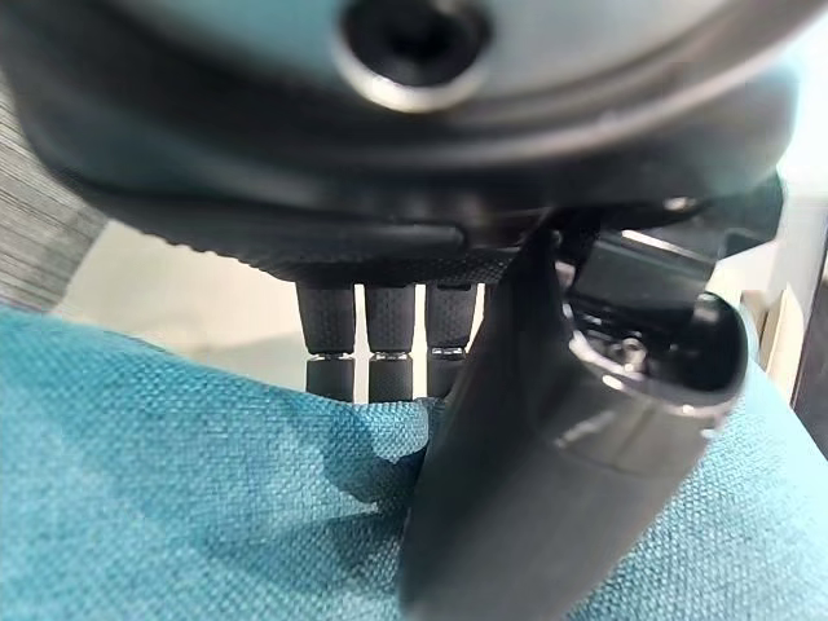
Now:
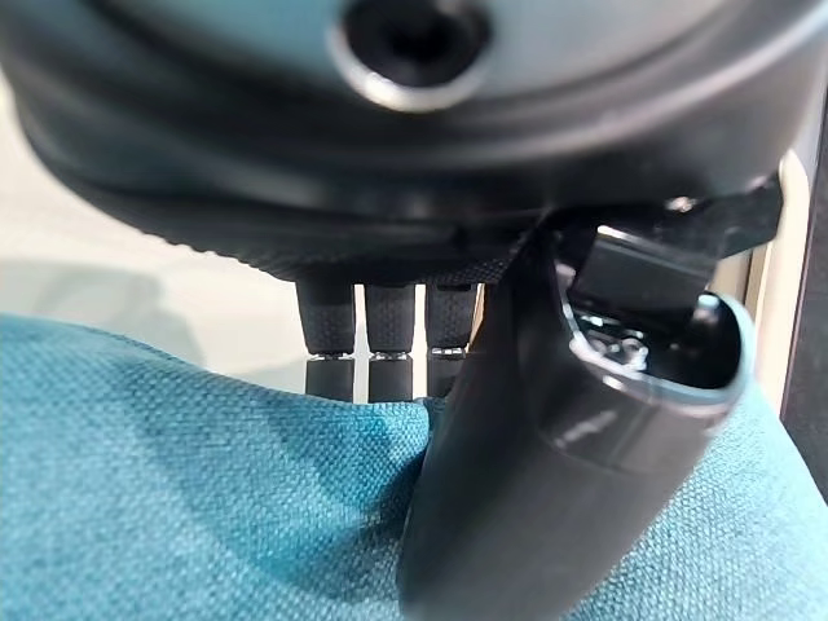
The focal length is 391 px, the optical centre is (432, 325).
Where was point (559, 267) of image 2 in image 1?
on the gripper
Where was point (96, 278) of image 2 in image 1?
hidden
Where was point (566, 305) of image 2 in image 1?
on the gripper
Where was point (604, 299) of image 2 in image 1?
on the gripper
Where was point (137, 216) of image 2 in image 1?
on the gripper
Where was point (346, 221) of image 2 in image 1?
on the gripper
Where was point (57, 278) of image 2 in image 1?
hidden
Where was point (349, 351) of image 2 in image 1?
on the gripper
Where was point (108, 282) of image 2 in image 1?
hidden
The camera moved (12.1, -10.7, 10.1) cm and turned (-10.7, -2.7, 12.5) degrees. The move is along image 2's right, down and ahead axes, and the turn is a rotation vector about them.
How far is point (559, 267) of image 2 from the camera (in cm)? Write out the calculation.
Same point in image 1: it moves with the camera, so can't triangulate
Depth ~ 6.3 cm
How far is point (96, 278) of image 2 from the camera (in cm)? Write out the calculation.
Same point in image 1: hidden, so can't triangulate
Depth ~ 26.0 cm
